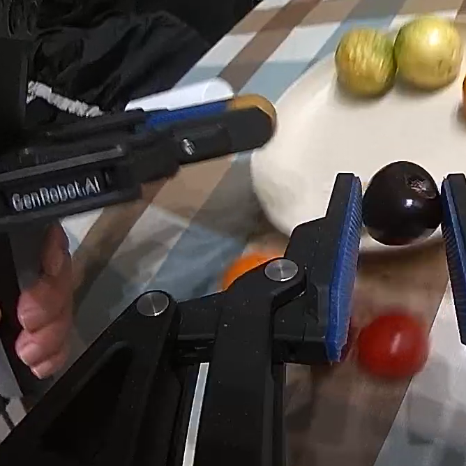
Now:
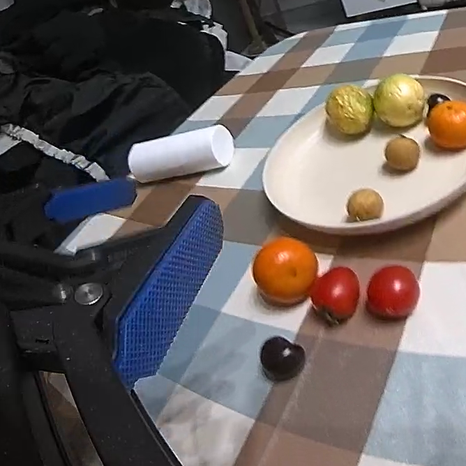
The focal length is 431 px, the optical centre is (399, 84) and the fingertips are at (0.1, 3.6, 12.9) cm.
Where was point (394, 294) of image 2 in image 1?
[391, 356]
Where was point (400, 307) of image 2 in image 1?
[401, 373]
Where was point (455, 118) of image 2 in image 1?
out of view
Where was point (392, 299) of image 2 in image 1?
[388, 362]
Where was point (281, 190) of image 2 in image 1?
[275, 168]
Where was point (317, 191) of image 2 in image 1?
[320, 173]
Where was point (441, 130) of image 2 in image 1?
out of view
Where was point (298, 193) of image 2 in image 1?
[297, 174]
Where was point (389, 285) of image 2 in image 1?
[385, 342]
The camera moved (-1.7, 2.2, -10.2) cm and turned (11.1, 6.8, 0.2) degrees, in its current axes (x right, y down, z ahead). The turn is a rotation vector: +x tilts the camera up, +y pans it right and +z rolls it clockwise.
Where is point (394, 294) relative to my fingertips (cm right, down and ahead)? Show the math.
Same point in image 1: (391, 356)
Lens distortion: too large to triangulate
Depth ≈ 23.4 cm
Right of the camera ≈ -0.3 cm
Down from the camera ≈ 12.5 cm
Offset = (right, down, depth) - fingertips = (-0.3, 12.5, 23.4) - (0.1, 3.6, 12.9) = (-0.4, 8.9, 10.5) cm
Would the fingertips close on that exact spot? no
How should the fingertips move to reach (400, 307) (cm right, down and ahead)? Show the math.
Same point in image 1: (401, 373)
Lens distortion: too large to triangulate
Depth ≈ 23.3 cm
Right of the camera ≈ 0.1 cm
Down from the camera ≈ 13.4 cm
Offset = (right, down, depth) - fingertips = (0.1, 13.4, 23.3) - (0.1, 3.6, 12.9) = (0.0, 9.8, 10.4) cm
Would the fingertips close on that exact spot? no
